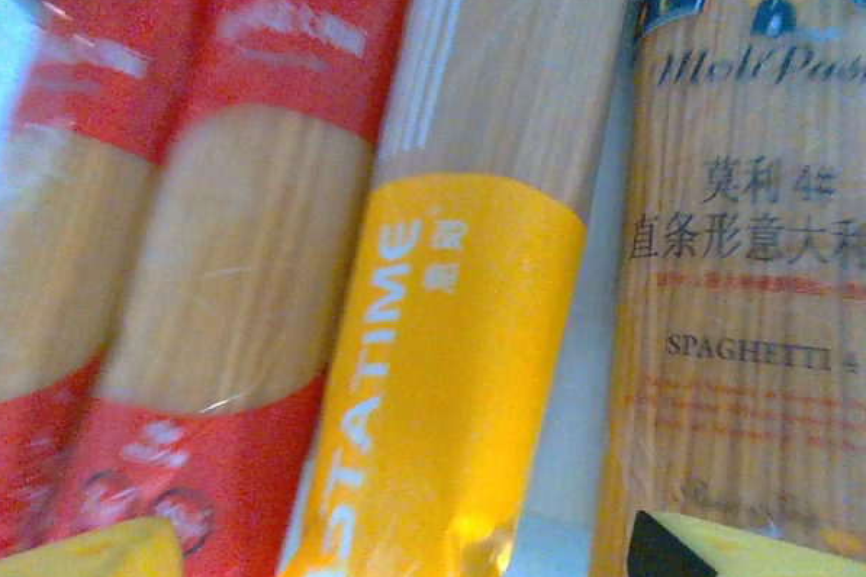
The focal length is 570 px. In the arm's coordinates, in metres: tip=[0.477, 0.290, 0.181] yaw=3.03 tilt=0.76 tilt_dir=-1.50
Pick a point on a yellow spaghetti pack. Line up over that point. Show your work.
Yellow spaghetti pack: pixel (470, 248)
Spot straight below the gripper: (443, 526)
Offset right in the image: about 0.010 m
Offset up in the image: about 0.078 m
Image right, in the arm's axes = (cos(yaw), sin(yaw)) = (cos(3.03), sin(3.03)) = (-0.994, 0.111)
Image up, in the arm's axes = (-sin(yaw), cos(yaw)) = (-0.111, -0.994)
Move = offset right * image right + offset up * image up = 0.010 * (-0.994, 0.111) + 0.078 * (-0.111, -0.994) = (-0.019, -0.076) m
Target = tip + move = (0.477, 0.290) + (-0.019, -0.076) = (0.458, 0.214) m
Length of the move = sqrt((-0.019)^2 + (-0.076)^2) = 0.078 m
Lined up before moving (within 0.02 m)? 0.078 >= 0.02, so no
